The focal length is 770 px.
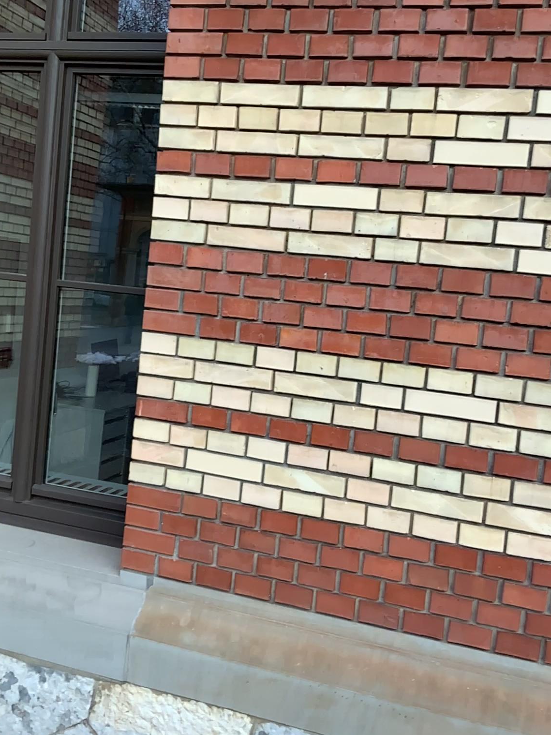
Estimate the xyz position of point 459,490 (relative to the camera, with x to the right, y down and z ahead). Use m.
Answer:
(0.51, 0.34, 2.18)

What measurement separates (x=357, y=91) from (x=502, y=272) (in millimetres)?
661

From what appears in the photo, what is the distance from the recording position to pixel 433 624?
2.23 meters

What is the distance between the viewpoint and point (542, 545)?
2.12m

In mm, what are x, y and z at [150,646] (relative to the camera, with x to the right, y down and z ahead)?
(-381, 850, 2404)

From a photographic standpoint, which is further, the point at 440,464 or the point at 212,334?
the point at 212,334

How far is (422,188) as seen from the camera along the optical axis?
84.1 inches

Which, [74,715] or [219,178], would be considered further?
[74,715]

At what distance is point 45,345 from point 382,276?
130 centimetres

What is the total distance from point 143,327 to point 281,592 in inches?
36.0

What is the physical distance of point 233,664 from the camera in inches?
91.7

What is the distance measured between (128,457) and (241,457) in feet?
1.27

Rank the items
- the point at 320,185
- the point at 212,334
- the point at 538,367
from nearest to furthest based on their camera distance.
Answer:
the point at 538,367
the point at 320,185
the point at 212,334

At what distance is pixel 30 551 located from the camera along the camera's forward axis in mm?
2640

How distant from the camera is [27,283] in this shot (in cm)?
281

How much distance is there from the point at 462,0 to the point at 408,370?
3.38 ft

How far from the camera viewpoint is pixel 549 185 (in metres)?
2.03

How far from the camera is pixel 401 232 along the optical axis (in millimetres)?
2167

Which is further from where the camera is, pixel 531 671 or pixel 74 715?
pixel 74 715

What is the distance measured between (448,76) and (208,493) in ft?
4.63

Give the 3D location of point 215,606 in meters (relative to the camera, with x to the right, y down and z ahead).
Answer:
(-0.18, 0.73, 2.41)

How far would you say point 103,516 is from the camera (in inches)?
108

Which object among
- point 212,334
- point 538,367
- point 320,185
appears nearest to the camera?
point 538,367
